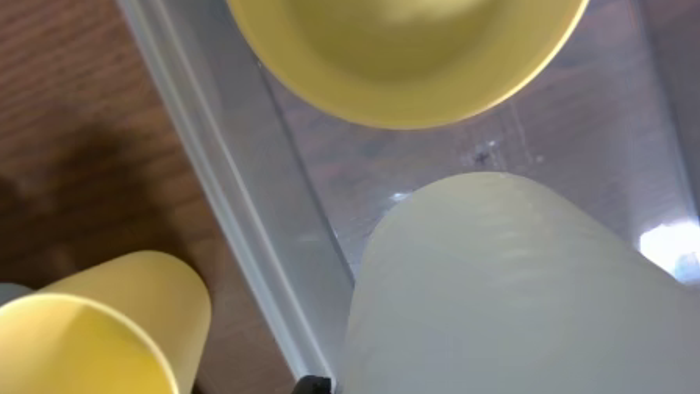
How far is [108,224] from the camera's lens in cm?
24.0

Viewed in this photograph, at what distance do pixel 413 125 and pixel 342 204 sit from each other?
3.16 inches

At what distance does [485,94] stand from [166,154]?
14.5cm

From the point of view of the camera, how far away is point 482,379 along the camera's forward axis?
0.201 ft

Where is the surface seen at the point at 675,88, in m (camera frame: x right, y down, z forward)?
(0.144, -0.048, 0.232)

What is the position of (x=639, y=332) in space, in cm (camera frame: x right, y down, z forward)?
(3.7, 1.7, 6.5)

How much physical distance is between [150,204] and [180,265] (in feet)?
0.11

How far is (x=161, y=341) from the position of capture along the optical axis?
0.17 metres

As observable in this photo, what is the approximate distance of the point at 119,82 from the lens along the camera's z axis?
228 millimetres

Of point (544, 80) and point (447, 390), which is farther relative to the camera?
point (544, 80)

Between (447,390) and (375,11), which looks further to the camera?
(375,11)

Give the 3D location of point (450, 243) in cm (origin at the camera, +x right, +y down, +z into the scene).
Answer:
(1.9, 0.9, 9.6)

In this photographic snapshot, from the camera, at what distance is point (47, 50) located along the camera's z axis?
22.5 centimetres

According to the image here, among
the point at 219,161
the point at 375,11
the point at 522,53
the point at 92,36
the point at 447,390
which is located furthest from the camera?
the point at 92,36

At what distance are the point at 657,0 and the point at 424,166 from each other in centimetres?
12.0

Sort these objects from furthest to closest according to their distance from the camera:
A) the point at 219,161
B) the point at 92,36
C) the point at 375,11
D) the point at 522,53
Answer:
the point at 92,36, the point at 375,11, the point at 522,53, the point at 219,161

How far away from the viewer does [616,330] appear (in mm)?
65

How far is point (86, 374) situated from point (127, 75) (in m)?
0.13

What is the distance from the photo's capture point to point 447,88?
7.27 inches

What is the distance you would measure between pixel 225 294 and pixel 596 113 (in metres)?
0.19

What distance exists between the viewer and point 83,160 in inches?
9.22

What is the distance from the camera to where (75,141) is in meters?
0.23

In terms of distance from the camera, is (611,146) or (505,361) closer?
(505,361)
